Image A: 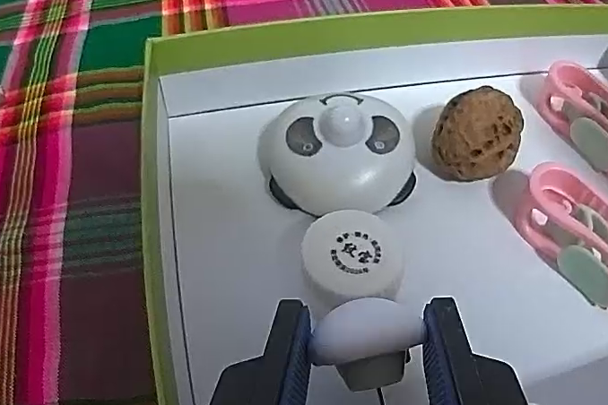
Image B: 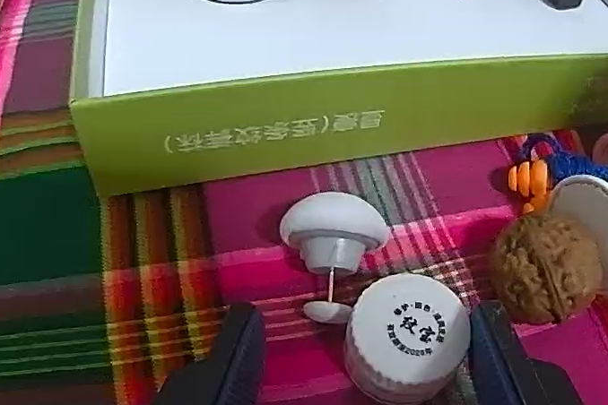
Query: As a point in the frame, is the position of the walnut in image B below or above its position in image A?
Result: below
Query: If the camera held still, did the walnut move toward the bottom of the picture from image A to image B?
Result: yes
